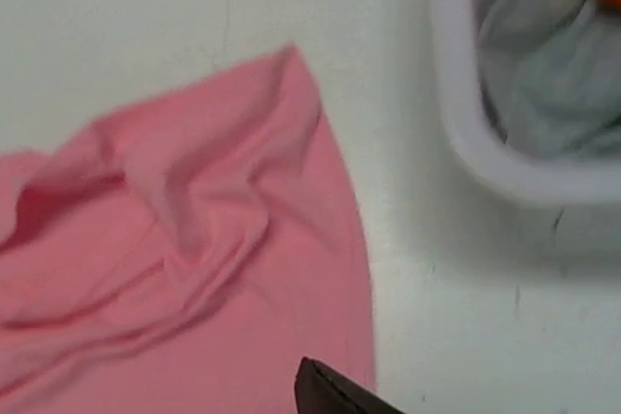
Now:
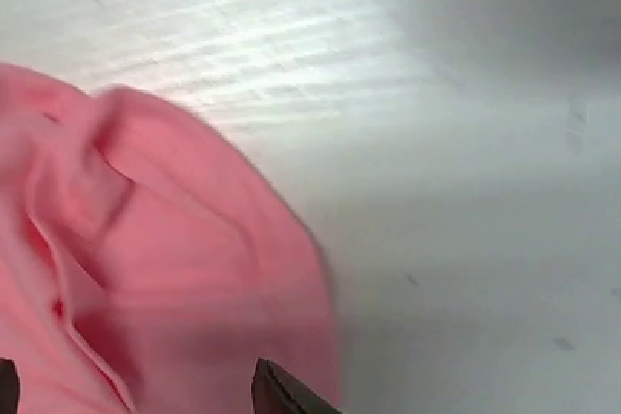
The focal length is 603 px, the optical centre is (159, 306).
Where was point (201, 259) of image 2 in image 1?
[275, 362]
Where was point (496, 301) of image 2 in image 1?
[477, 395]
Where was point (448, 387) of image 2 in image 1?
out of view
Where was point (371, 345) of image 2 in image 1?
out of view
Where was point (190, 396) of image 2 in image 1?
out of view
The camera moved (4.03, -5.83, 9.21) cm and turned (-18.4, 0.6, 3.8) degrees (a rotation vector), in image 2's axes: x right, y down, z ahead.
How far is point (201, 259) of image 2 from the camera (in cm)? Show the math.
Match in image 1: (275, 362)
Lens distortion: small
Corrected for the turn = (275, 362) rotated by (18.4, -0.6, -3.8) degrees = (268, 158)
Parallax in y = 158 - 259 = -101 px
Pixels from centre = 158 - 306 = -148 px
Depth = (focal length * move down - pixels from centre * move ahead) / parallax = (603 * (-5.83) - (-148) * 9.21) / (-101) = (-3515.49 - (-1363.08)) / (-101) = -2152.41 / (-101) = 21.3 cm
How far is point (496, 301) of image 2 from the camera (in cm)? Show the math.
Match in image 1: (477, 395)
Lens distortion: small
Corrected for the turn = (477, 395) rotated by (18.4, -0.6, -3.8) degrees = (471, 178)
Parallax in y = 178 - 301 = -123 px
Pixels from centre = 178 - 306 = -128 px
Depth = (focal length * move down - pixels from centre * move ahead) / parallax = (603 * (-5.83) - (-128) * 9.21) / (-123) = (-3515.49 - (-1178.88)) / (-123) = -2336.61 / (-123) = 19.0 cm
